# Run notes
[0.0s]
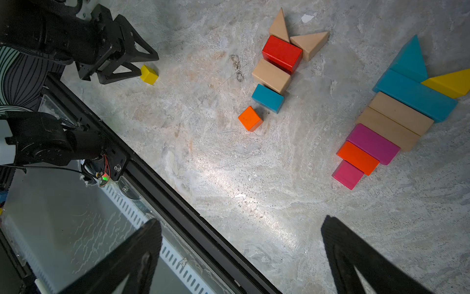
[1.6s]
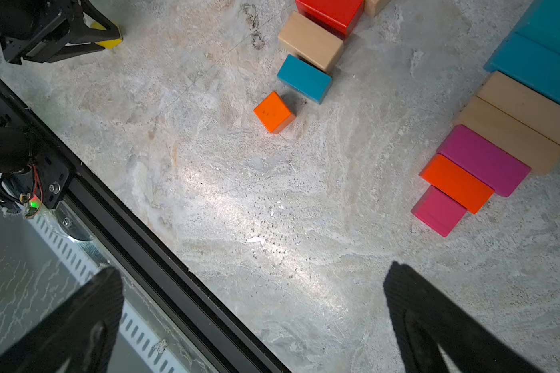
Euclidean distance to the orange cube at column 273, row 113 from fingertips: 21.0 cm
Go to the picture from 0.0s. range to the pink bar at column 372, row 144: 24.3 cm
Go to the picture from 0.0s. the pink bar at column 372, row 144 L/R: right
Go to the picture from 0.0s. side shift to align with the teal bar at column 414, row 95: 24.2 cm right
